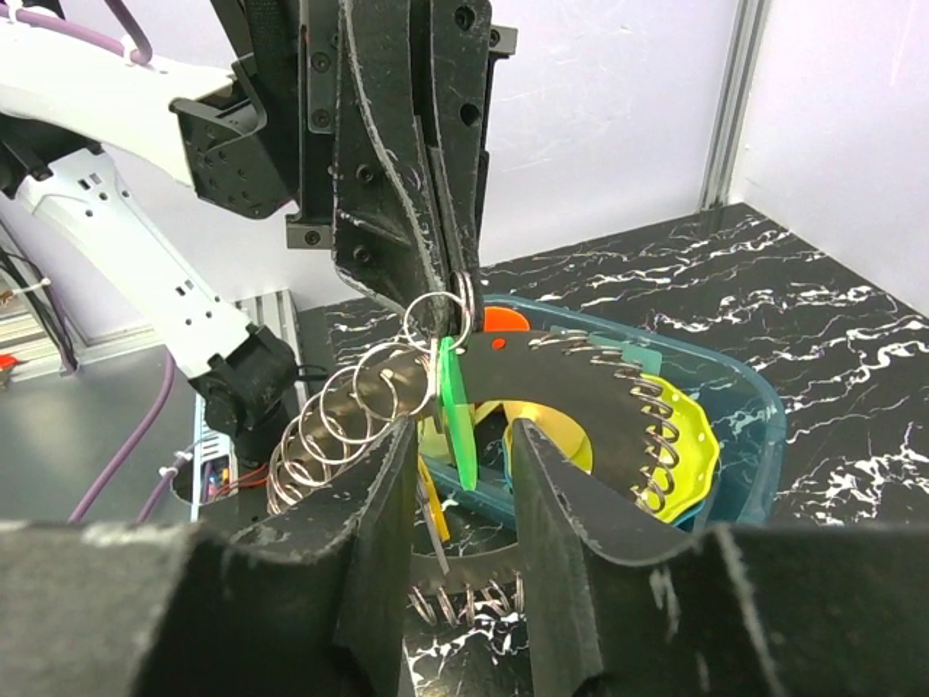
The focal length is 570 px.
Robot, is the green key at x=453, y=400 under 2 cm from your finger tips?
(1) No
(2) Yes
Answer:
2
